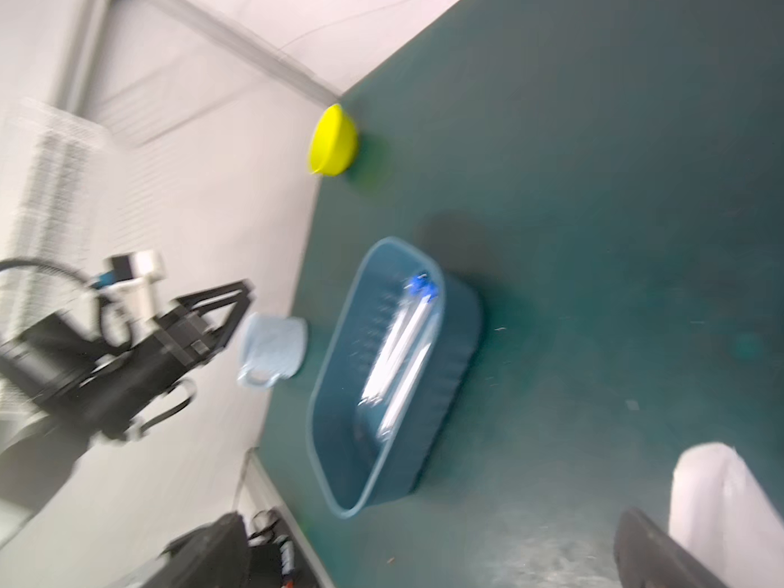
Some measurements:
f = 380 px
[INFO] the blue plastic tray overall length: 24.2 cm
